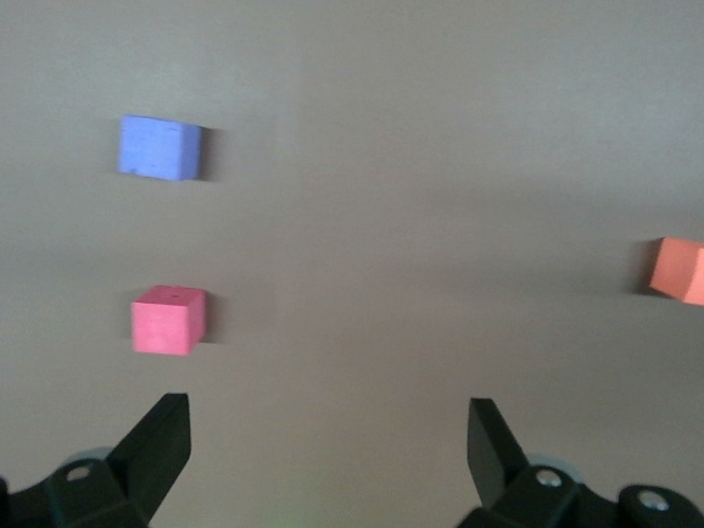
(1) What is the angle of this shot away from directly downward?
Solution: About 15 deg.
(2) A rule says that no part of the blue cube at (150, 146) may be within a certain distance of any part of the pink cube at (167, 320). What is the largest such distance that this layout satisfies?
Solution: About 5.1 in.
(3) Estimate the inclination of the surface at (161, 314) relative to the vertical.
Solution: About 89 deg.
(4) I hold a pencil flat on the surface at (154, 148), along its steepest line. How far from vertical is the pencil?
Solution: About 89 deg.
